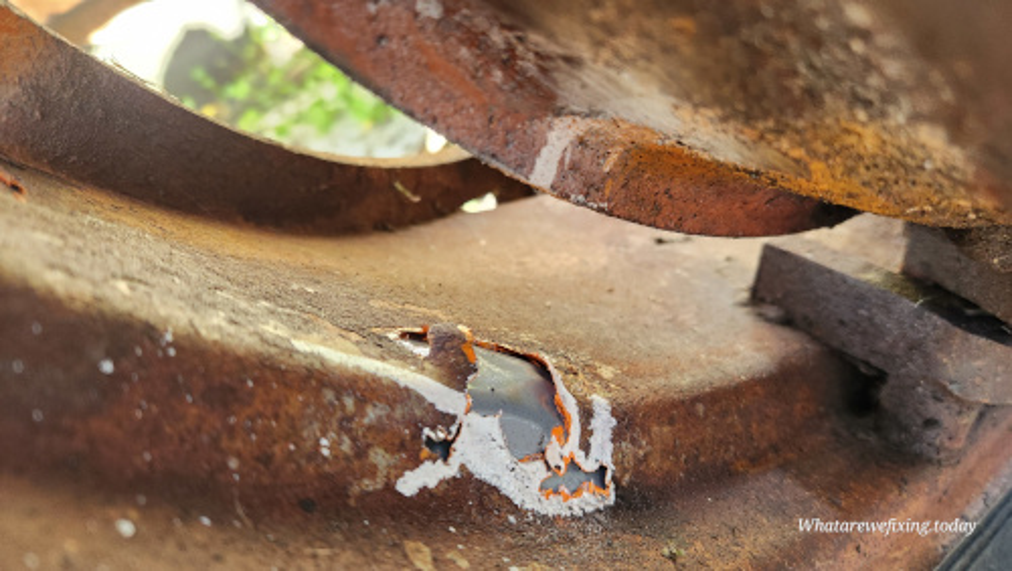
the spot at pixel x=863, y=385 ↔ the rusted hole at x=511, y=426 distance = 14.0 centimeters
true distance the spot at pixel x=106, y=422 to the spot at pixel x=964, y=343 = 21.6 centimeters
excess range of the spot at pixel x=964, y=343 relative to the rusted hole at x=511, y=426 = 5.5 centimeters
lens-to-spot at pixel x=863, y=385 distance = 31.8 centimeters
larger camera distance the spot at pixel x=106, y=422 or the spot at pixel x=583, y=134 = The spot at pixel x=583, y=134
